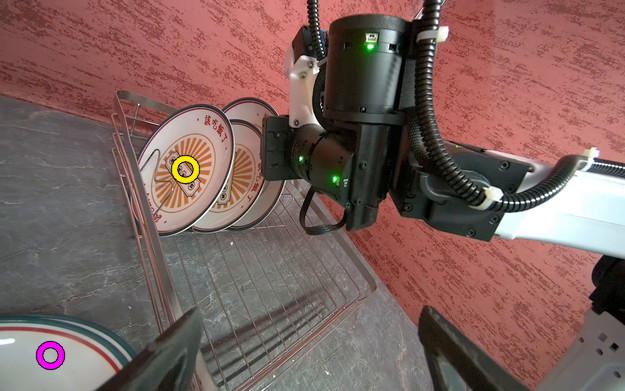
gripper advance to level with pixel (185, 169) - 0.232 m
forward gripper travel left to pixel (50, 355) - 0.038 m
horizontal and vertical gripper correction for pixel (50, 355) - Left 0.195 m, down 0.089 m
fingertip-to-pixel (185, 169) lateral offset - Left 0.171 m
